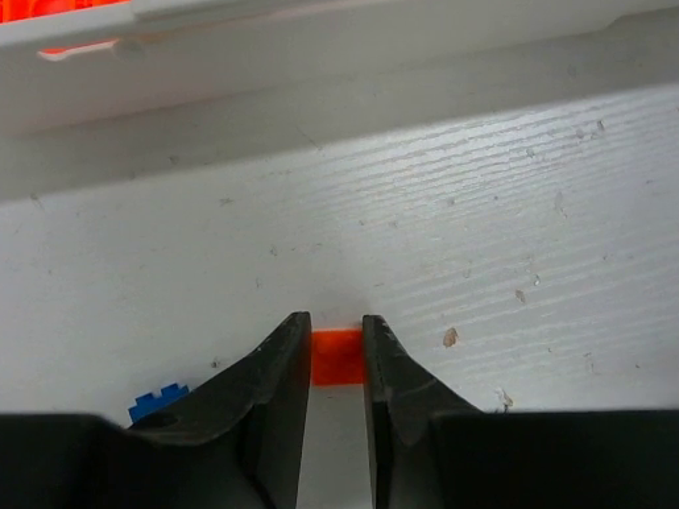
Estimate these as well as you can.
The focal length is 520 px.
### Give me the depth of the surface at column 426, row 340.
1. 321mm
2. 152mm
2.

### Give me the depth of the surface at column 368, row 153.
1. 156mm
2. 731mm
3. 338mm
1.

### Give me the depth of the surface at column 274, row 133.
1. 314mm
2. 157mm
2.

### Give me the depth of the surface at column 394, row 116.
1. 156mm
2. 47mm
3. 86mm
1.

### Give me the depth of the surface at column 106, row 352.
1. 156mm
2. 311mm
1.

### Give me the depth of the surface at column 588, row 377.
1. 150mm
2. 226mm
1.

